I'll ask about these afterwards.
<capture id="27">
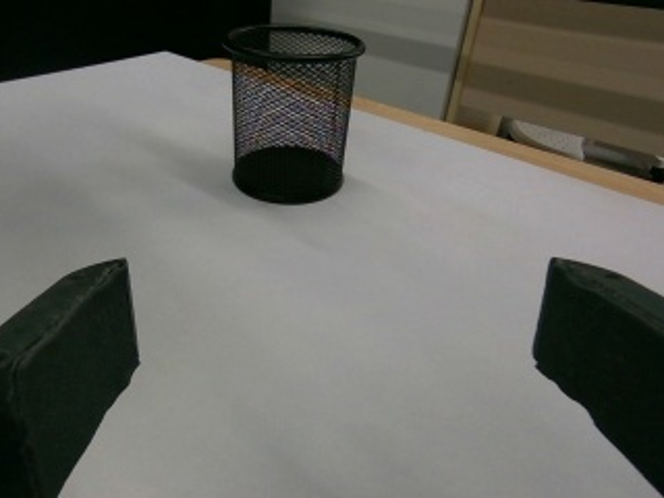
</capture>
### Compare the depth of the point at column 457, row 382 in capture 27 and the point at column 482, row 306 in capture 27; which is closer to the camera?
point at column 457, row 382 in capture 27

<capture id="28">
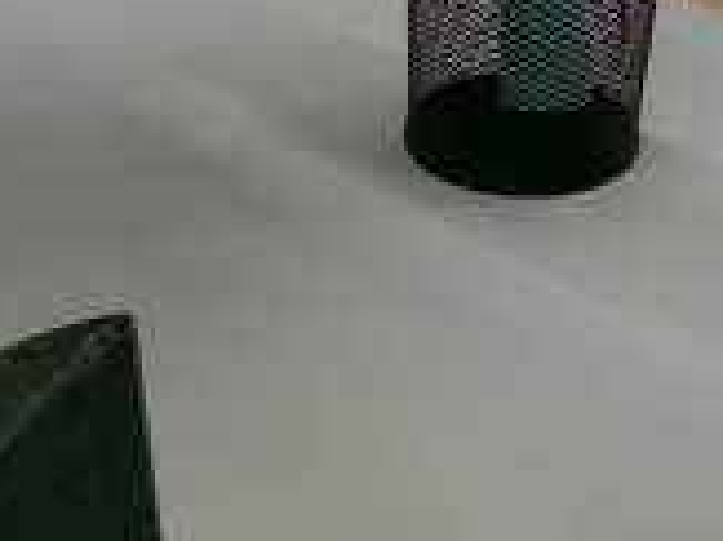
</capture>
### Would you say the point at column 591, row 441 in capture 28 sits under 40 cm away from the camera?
yep

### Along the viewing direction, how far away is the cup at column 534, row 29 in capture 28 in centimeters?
27.7

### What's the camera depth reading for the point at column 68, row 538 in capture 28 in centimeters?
8.0

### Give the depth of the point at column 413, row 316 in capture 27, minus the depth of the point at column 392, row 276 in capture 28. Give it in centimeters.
-4.4

